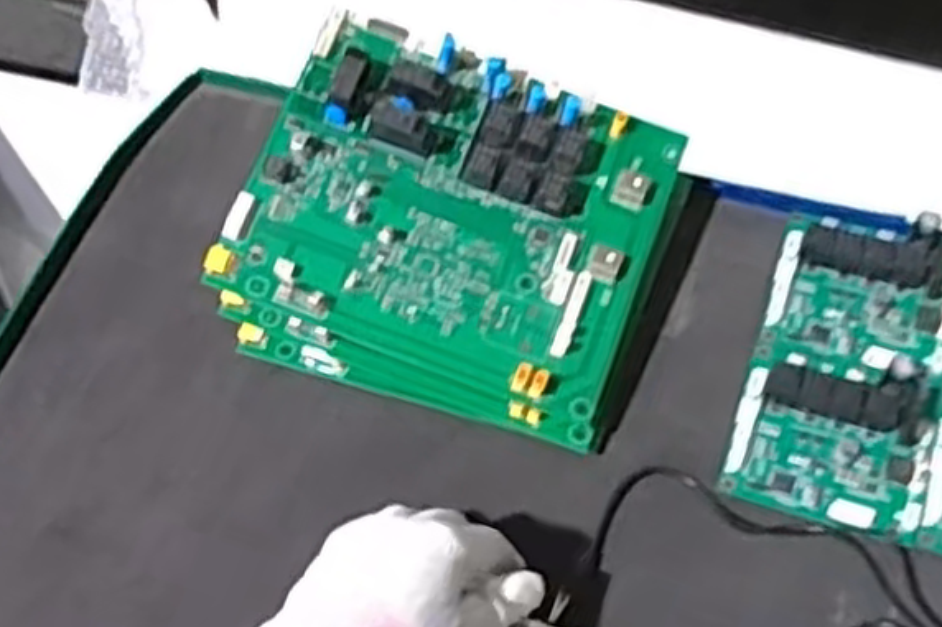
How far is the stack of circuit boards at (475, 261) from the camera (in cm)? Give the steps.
Opposite edges: (254, 163), (646, 292)
Physical size ~ 21.4 cm
Size in pixels = sqrt((646 - 254)**2 + (292 - 163)**2) = 413 px
Focal length ~ 1090 px
Distance = focal length * physical size / size in pixels = 1090 * 21.4 / 413 = 56.5 cm
